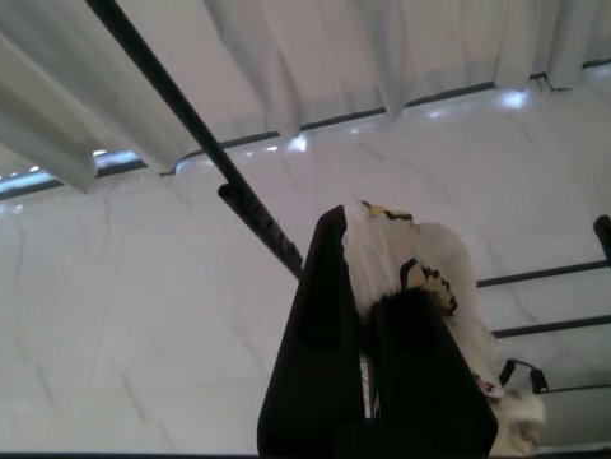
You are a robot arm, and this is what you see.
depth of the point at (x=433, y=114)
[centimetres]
~145.5 cm

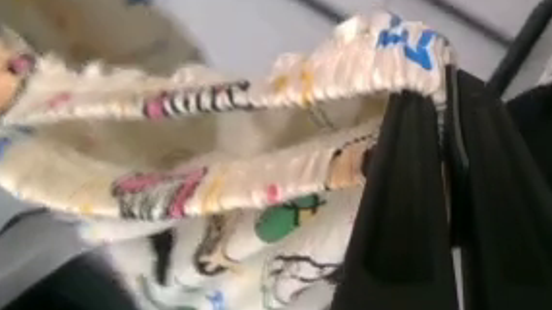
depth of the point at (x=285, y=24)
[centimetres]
~115.2 cm

